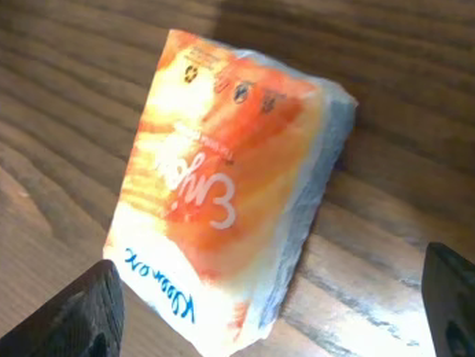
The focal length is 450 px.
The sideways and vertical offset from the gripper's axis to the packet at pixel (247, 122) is 0.3 cm left and 2.9 cm up.
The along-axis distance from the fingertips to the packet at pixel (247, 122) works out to 2.3 cm.
